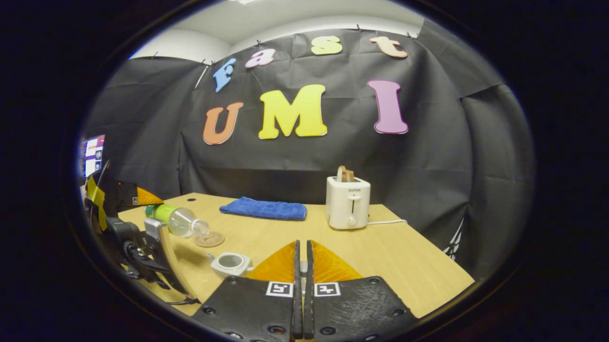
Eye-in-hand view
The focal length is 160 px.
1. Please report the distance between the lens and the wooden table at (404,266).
~22 cm.
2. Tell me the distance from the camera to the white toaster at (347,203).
~45 cm.
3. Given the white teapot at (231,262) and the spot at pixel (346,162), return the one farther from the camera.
The spot at pixel (346,162).
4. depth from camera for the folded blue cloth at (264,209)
~62 cm.
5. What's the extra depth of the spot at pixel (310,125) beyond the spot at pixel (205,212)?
~15 cm.
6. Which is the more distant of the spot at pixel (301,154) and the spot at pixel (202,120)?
The spot at pixel (202,120).
